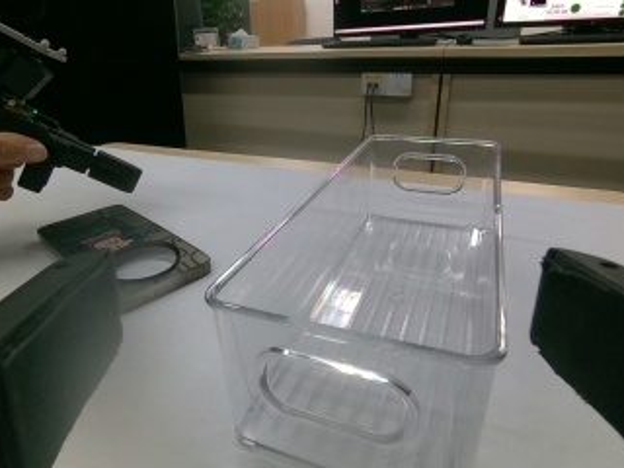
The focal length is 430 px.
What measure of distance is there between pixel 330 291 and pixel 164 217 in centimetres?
19.9

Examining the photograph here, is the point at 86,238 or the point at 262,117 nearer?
the point at 86,238

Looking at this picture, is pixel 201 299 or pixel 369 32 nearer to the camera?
pixel 201 299

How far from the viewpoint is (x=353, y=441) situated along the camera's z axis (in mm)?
170

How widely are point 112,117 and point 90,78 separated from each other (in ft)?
0.48

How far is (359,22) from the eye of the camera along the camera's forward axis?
1.79 m

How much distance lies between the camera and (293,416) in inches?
6.75

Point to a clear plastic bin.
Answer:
(381, 293)

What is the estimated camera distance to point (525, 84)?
1358 mm

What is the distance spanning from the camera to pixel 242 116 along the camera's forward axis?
1.72 meters

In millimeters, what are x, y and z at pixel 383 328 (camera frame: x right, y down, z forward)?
(41, 55, 247)

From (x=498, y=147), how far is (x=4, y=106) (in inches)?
14.41

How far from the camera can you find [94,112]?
1.50 meters

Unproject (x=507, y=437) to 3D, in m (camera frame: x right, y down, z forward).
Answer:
(0.083, 0.086, 0.184)

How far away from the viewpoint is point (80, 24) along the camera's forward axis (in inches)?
53.45

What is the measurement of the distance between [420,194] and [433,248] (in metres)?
0.06

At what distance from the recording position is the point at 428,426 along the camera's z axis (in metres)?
0.14

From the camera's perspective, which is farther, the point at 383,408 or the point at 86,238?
the point at 86,238
